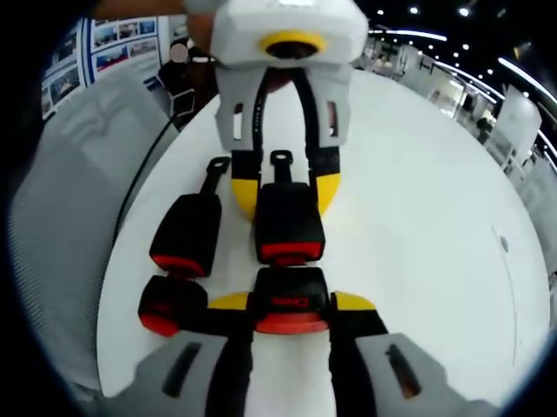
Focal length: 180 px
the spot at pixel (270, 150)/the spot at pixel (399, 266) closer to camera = spot at pixel (399, 266)
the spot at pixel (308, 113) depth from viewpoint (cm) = 12.3
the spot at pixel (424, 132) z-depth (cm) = 35.5
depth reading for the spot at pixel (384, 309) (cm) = 12.1
